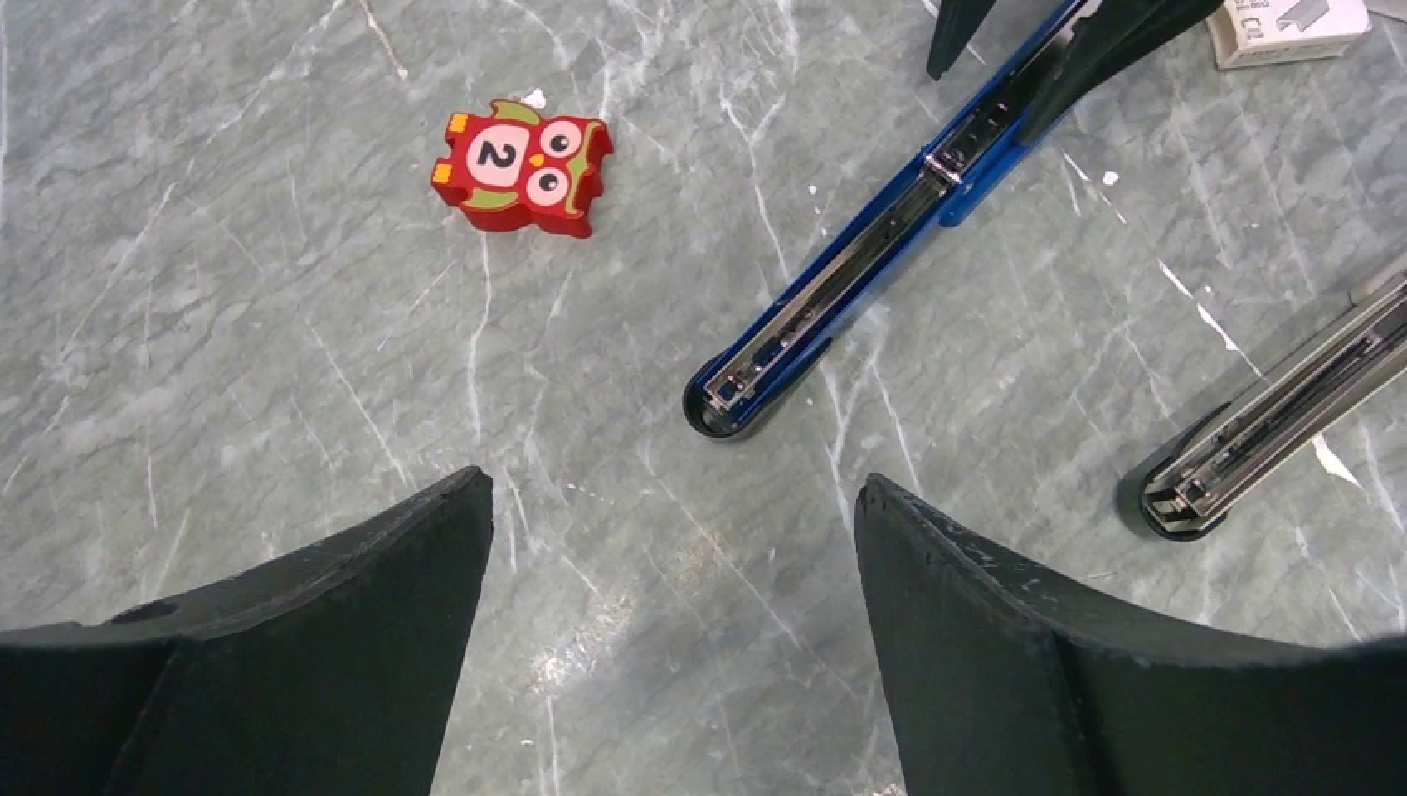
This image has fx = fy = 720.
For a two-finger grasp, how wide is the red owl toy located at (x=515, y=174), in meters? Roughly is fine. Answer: Roughly 0.07 m
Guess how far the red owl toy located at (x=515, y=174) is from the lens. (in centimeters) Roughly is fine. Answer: Roughly 30 cm
